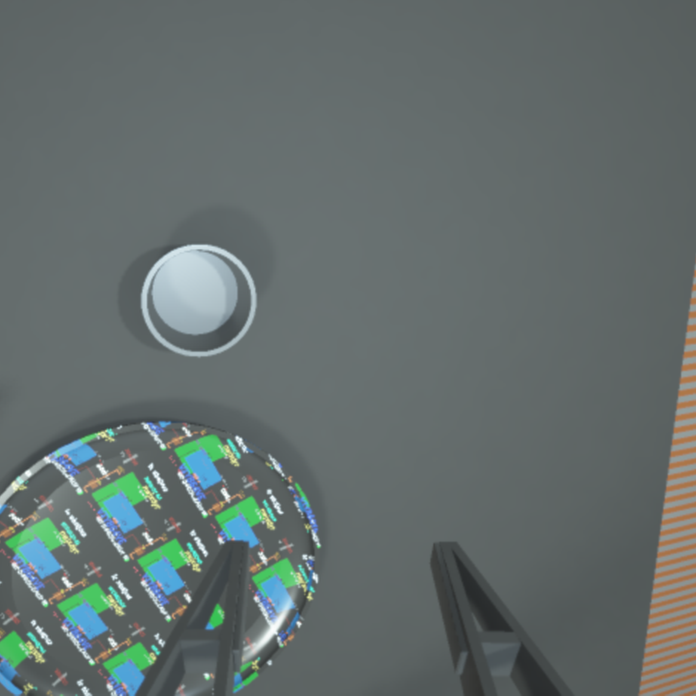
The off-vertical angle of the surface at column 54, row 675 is 69°.
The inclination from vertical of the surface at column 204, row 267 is 90°.
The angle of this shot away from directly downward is 25°.
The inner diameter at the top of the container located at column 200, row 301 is 70 mm.
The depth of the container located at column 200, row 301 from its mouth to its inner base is 34 mm.
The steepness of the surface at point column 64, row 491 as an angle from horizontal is 2°.
